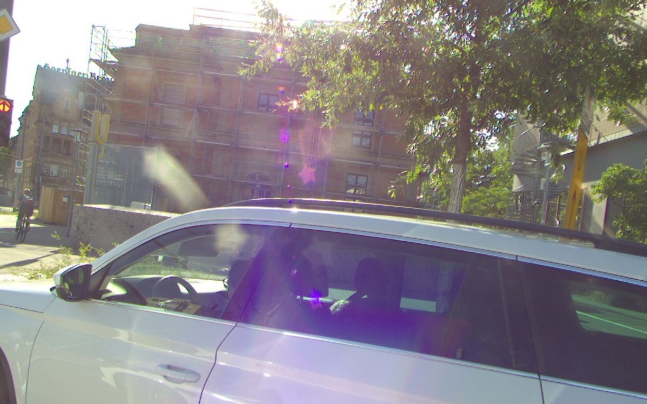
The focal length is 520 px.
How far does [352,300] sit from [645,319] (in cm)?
178

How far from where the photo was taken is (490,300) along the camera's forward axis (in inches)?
70.1

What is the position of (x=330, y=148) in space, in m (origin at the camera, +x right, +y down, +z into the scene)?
(0.39, -3.19, 32.93)

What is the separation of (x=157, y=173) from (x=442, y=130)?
20.5 m

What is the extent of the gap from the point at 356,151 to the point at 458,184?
28.9 meters

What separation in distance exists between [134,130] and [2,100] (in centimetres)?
2566

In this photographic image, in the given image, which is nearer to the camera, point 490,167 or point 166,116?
point 490,167

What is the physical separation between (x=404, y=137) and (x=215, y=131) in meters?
29.7

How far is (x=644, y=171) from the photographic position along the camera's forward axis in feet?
72.1

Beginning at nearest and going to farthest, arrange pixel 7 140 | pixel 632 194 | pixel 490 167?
pixel 490 167
pixel 7 140
pixel 632 194

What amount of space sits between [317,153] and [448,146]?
93.0 feet

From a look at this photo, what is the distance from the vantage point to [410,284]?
182 centimetres

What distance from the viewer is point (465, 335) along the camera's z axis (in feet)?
9.94

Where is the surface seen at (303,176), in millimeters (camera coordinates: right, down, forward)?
(-1246, -1526, 32663)

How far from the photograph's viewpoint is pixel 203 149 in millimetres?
33318

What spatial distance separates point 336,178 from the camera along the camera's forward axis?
33.5 metres

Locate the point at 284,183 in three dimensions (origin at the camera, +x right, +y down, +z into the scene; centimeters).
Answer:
(-249, -109, 3262)

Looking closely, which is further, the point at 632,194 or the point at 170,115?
the point at 170,115

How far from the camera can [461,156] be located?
4882 mm

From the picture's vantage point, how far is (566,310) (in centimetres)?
170

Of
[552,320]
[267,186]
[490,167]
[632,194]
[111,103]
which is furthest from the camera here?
[111,103]

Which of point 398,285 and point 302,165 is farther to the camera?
point 302,165

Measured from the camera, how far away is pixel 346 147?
33.6 metres
